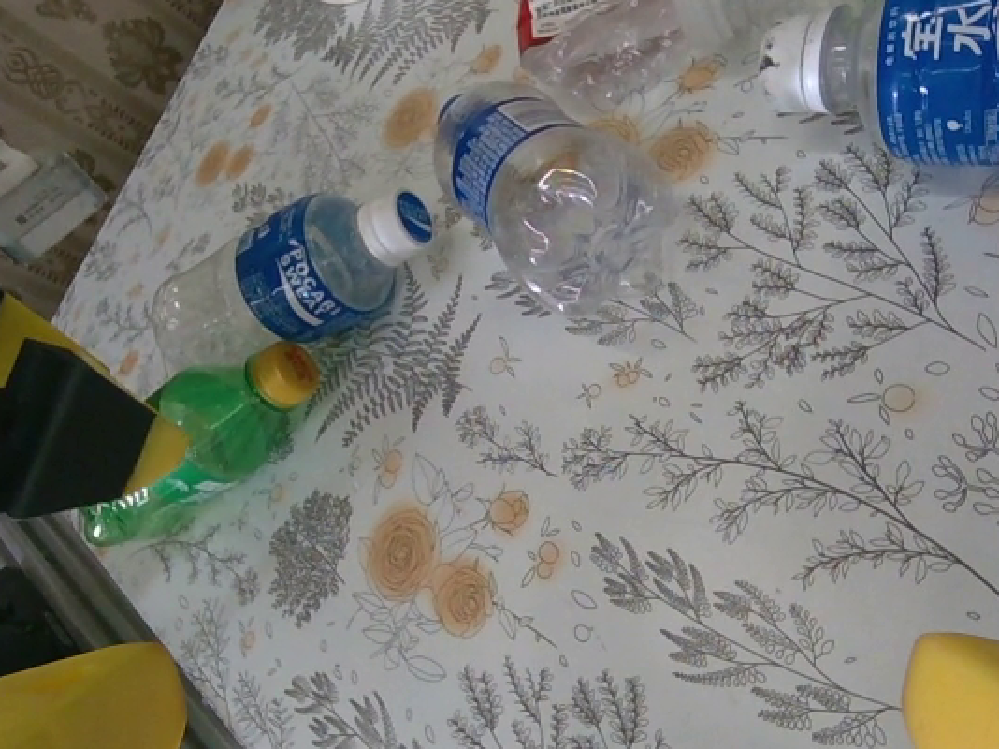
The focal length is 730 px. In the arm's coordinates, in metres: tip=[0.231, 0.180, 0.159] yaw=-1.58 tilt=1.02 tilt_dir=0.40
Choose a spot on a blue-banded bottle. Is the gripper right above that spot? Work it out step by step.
Blue-banded bottle: pixel (550, 182)
Where the gripper would land: (829, 712)
Offset right in the picture ≈ -0.041 m
Offset up in the picture ≈ 0.161 m
Picture right, in the arm's axes = (cos(yaw), sin(yaw)) = (cos(-1.58), sin(-1.58)) = (-0.009, -1.000)
Picture up, in the arm's axes = (-sin(yaw), cos(yaw)) = (1.000, -0.009)
Move = offset right × picture right + offset up × picture up = -0.041 × (-0.009, -1.000) + 0.161 × (1.000, -0.009) = (0.161, 0.040) m
Goal = tip + move = (0.231, 0.180) + (0.161, 0.040) = (0.392, 0.220) m
Length of the move = √(0.161² + 0.040²) = 0.166 m
Lined up (within 0.02 m)? 0.166 ≥ 0.02, so no
